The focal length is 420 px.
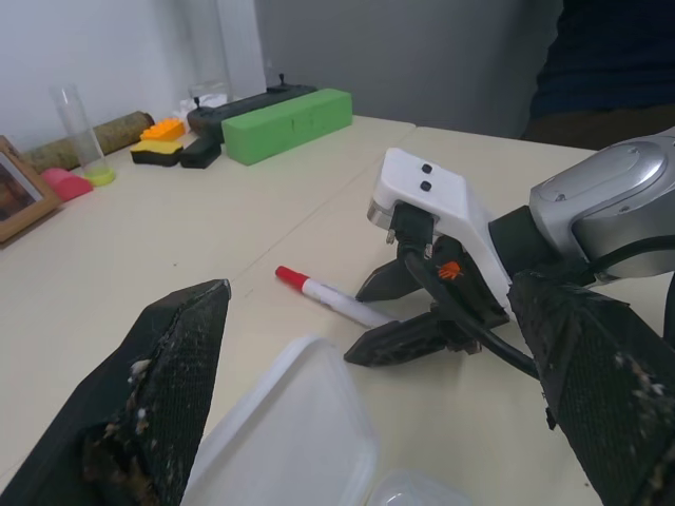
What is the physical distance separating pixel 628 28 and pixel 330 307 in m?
0.92

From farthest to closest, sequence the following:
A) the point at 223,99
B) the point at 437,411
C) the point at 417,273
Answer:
the point at 223,99
the point at 437,411
the point at 417,273

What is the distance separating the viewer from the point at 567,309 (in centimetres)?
7.9

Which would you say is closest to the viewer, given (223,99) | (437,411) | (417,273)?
(417,273)

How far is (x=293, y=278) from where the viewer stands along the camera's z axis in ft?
1.18

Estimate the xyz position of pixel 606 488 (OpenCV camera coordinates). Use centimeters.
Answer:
(4.5, 3.9, 6.8)

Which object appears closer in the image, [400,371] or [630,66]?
[400,371]

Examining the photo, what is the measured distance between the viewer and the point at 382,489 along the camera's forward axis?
0.709 ft

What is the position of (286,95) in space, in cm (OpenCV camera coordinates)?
(-8.2, -26.1, 67.7)

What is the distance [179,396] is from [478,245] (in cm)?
16.8

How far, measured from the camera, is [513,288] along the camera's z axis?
10.8 cm

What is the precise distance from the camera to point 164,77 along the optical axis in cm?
78.6

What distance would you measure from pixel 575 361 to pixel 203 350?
2.81 inches

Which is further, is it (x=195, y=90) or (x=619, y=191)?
(x=195, y=90)

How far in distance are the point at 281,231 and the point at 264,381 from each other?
30.5cm

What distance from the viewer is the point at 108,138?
0.67 m

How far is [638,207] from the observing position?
187mm

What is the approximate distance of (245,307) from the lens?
353mm

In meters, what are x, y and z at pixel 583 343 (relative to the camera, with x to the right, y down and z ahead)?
(0.044, 0.016, 0.074)

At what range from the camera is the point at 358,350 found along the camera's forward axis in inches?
10.67

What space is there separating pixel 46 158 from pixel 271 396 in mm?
604

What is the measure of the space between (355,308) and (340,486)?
0.464ft
